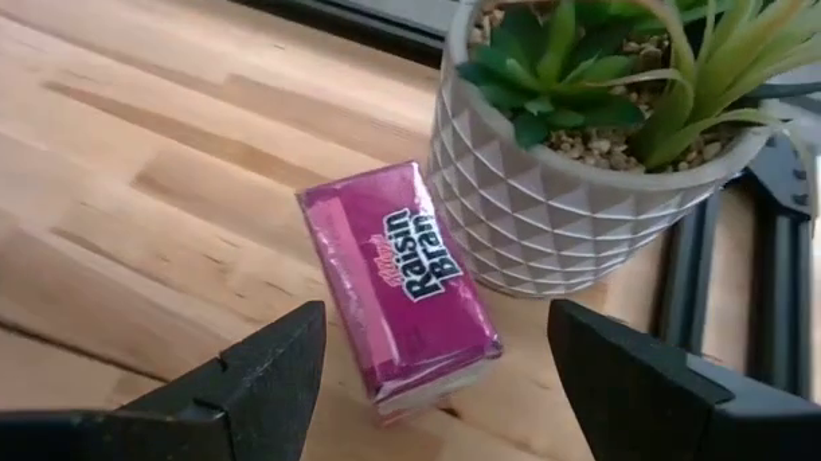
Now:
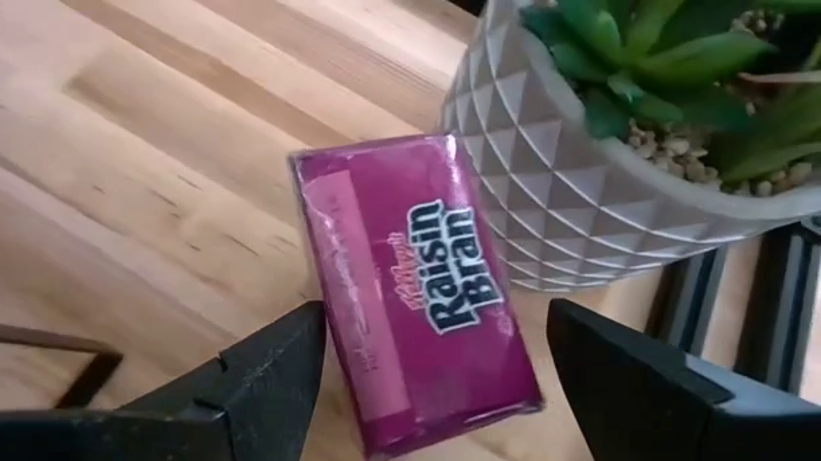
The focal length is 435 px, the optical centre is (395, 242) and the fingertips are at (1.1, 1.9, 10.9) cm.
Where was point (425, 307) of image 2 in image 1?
[402, 283]
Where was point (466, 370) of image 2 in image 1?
[436, 326]
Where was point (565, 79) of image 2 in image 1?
[498, 110]
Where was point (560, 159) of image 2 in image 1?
[507, 169]
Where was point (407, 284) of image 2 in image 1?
[387, 269]
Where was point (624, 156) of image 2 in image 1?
[551, 158]
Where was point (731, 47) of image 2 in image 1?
[602, 66]
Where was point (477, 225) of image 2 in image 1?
[439, 220]
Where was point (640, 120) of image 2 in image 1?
[568, 130]
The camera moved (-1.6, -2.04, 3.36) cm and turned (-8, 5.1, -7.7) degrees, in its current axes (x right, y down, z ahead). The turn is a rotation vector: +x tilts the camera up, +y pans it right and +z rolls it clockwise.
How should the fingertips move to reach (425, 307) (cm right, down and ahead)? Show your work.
Match in image 1: (402, 283)
Lens distortion: small
Without the rotation = (402, 283) rotated by (8, -5.1, 7.7) degrees = (362, 220)
Parallax in y = 220 − 307 = -87 px
Pixels from centre = 220 − 242 = -22 px
Depth = (focal length × move down − pixels from centre × move ahead) / parallax = (435 × (-2.04) − (-22) × 3.36) / (-87) = (-887.4 − (-73.92)) / (-87) = -813.48 / (-87) = 9.4 cm
Right of the camera = (x − centre x) × depth / focal length = (425 − 395) × 9.4 / 435 = 0.6 cm
Down from the camera = (y − centre y) × depth / focal length = (307 − 242) × 9.4 / 435 = 1.4 cm
Offset = (right, down, depth) − fingertips = (0.6, 1.4, 9.4) − (1.1, 1.9, 10.9) = (-0.5, -0.5, -1.5) cm
Between the fingers? yes
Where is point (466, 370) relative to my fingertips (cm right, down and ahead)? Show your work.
Match in image 1: (436, 326)
Lens distortion: small
Without the rotation = (436, 326) rotated by (8, -5.1, 7.7) degrees = (390, 266)
Parallax in y = 266 − 370 = -104 px
Pixels from centre = 266 − 242 = 24 px
Depth = (focal length × move down − pixels from centre × move ahead) / parallax = (435 × (-2.04) − 24 × 3.36) / (-104) = (-887.4 − 80.64) / (-104) = -968.04 / (-104) = 9.3 cm
Right of the camera = (x − centre x) × depth / focal length = (466 − 395) × 9.3 / 435 = 1.5 cm
Down from the camera = (y − centre y) × depth / focal length = (370 − 242) × 9.3 / 435 = 2.7 cm
Offset = (right, down, depth) − fingertips = (1.5, 2.7, 9.3) − (1.1, 1.9, 10.9) = (0.4, 0.8, -1.6) cm
Between the fingers? yes
